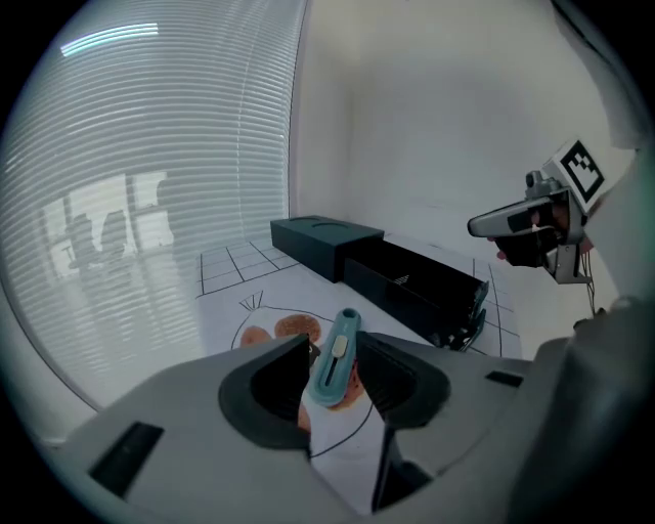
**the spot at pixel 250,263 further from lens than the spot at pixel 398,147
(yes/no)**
no

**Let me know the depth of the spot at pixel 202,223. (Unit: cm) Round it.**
34 centimetres

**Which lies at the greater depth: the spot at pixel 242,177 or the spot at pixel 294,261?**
the spot at pixel 242,177

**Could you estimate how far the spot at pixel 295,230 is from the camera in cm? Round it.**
29 centimetres

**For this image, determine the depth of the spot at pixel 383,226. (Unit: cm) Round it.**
58 centimetres

